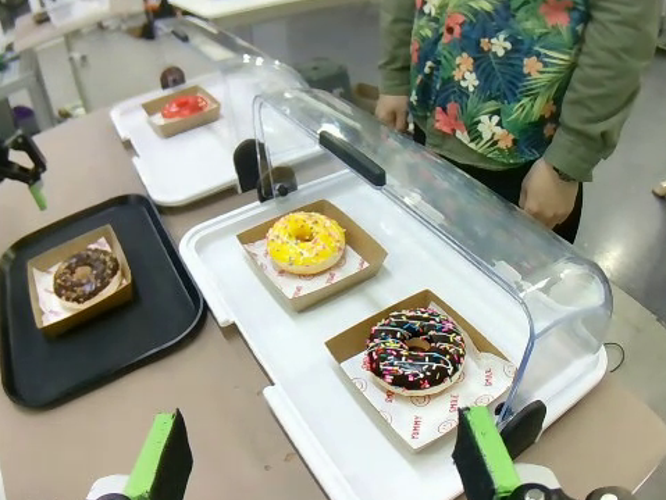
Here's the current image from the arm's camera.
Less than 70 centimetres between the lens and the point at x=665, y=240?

no

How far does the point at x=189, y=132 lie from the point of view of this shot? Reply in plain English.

Looks like 91.4 centimetres.

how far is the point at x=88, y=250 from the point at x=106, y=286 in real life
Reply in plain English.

They're about 7.4 centimetres apart.

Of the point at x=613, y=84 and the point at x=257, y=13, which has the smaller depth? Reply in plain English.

The point at x=613, y=84, by the look of it.

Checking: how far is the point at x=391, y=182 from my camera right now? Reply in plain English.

Approximately 40.0 centimetres.

